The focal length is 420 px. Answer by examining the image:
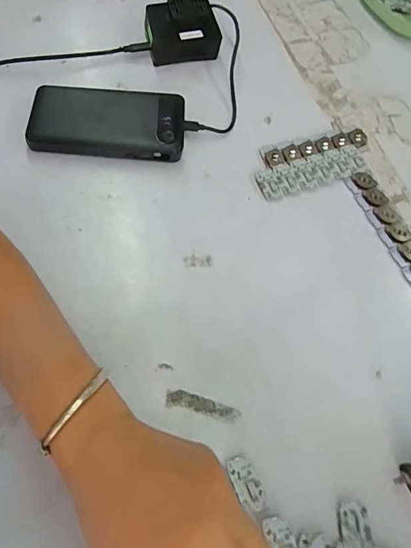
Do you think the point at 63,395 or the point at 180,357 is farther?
the point at 180,357

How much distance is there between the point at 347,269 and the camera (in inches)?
16.11

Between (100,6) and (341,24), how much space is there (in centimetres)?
30.0

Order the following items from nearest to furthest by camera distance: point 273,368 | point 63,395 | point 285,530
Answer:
1. point 63,395
2. point 285,530
3. point 273,368

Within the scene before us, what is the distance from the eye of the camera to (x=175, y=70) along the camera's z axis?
0.454 metres

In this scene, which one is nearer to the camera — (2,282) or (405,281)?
(2,282)

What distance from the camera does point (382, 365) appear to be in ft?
1.285

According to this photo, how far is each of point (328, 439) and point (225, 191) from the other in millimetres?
203

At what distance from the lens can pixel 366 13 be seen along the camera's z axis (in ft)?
1.725

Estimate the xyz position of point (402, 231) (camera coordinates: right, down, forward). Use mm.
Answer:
(167, -47, 428)

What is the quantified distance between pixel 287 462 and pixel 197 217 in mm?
189

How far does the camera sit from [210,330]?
377mm

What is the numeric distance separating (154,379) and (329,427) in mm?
127

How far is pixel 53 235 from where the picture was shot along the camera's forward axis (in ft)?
1.215

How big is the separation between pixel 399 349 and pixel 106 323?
22.7 cm

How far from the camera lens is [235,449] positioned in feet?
1.167

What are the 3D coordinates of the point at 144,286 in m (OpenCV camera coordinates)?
(-0.056, 0.007, 0.376)

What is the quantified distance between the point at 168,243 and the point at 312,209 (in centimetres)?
13.9

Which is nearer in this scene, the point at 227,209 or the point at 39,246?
the point at 39,246

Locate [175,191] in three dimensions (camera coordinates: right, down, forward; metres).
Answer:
(-0.031, -0.081, 0.405)

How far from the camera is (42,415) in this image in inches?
10.39

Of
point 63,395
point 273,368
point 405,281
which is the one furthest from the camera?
point 405,281

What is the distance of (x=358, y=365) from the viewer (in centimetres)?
39.0
